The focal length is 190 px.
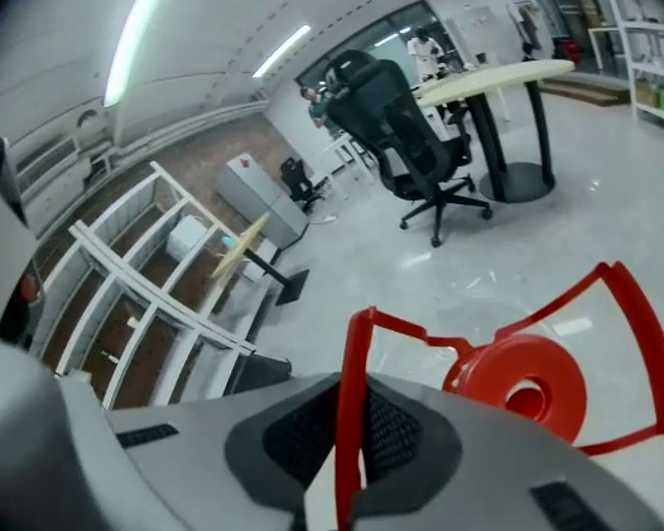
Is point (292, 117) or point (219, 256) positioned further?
point (292, 117)

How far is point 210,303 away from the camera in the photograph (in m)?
1.648

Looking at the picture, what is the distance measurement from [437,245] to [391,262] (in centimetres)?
33.6

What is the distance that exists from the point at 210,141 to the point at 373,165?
2912 millimetres

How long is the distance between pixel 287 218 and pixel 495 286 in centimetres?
272.9

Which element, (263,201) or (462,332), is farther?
(263,201)

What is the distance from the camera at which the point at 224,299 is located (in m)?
2.316

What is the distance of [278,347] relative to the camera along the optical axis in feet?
5.072

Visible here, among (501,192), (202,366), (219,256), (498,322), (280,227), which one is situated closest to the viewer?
(498,322)

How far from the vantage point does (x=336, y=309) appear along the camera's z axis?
4.515ft

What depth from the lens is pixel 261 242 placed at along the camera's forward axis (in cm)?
307.3

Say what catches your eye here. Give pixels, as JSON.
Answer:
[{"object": "red cap", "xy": [521, 386]}, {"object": "thin red handle", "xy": [354, 341]}]

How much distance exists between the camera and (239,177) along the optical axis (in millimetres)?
2405

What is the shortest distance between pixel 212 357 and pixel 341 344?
1.745 metres

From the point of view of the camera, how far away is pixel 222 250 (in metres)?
2.544

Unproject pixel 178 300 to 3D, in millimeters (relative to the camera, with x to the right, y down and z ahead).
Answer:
(-1787, 379, 1903)

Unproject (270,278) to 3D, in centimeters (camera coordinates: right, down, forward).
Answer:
(-73.6, 14.6, 225.5)

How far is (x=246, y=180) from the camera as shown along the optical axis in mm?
2476
